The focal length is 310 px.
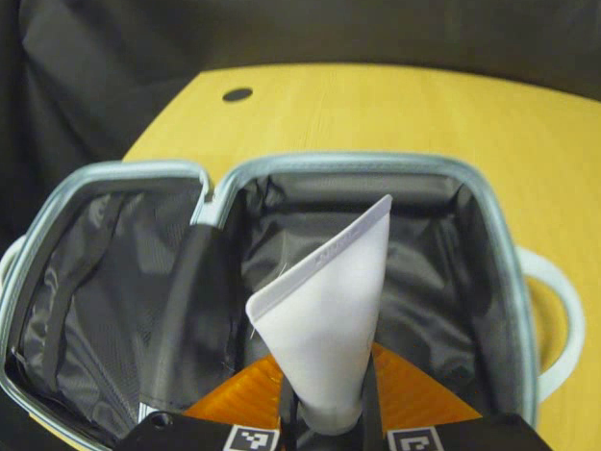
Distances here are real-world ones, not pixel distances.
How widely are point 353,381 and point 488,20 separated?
63.4 centimetres

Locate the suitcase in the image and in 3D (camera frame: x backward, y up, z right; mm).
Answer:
(337, 159), at (-252, 63, 30)

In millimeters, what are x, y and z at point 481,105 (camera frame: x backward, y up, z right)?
(-416, 232, 298)

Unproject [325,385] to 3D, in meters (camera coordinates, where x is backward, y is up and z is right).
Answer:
(-0.097, -0.065, 0.007)

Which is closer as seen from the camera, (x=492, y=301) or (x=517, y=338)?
(x=517, y=338)

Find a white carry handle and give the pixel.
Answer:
[565,322]

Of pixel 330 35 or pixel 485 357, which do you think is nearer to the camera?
pixel 485 357

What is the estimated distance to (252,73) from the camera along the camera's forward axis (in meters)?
0.543

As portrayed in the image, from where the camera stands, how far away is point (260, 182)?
0.872ft

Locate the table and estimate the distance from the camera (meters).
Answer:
[587, 187], 0.286 meters

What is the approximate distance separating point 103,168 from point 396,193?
12.60 inches

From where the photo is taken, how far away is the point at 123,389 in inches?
7.37

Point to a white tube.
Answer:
[327, 303]

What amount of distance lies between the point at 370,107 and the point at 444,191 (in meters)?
0.255

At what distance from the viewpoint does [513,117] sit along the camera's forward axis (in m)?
0.391

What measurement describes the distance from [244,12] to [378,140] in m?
0.379

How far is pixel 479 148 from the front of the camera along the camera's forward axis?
1.156 feet

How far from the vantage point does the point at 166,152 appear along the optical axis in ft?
1.358

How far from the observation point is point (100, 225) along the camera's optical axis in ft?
0.949

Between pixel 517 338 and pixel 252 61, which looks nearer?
pixel 517 338

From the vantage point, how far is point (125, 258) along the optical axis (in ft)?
0.841
